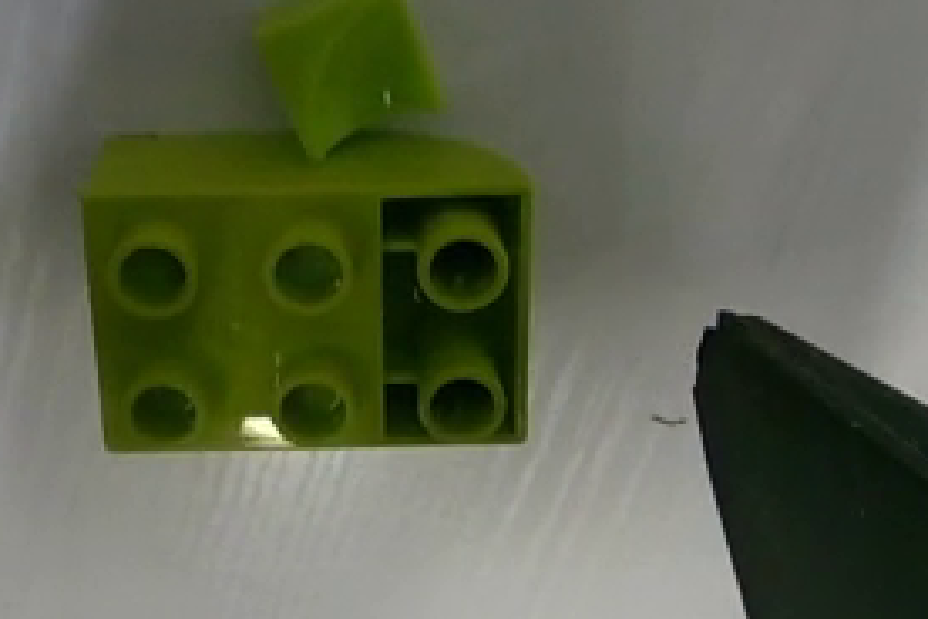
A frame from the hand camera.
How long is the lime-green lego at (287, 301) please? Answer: Approximately 4.6 cm.
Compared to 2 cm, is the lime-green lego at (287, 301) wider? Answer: Yep.
